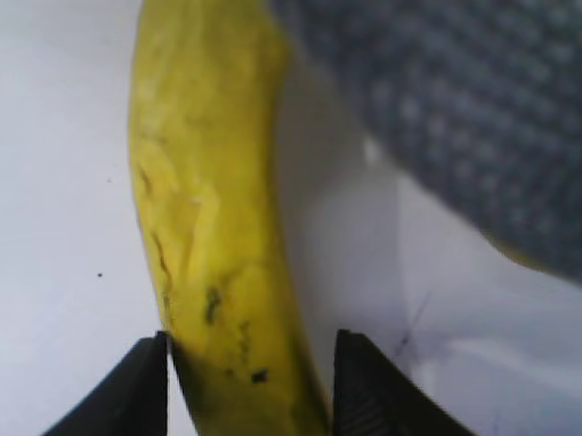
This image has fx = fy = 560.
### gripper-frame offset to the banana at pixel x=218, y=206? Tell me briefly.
Approximately 0.2 inches left, 1.5 inches up and 0.0 inches back.

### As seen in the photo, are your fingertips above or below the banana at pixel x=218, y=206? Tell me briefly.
The fingertips appear below the banana at pixel x=218, y=206 in the photo.

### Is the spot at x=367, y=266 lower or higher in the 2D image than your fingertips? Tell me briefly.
The spot at x=367, y=266 is higher in the 2D image.

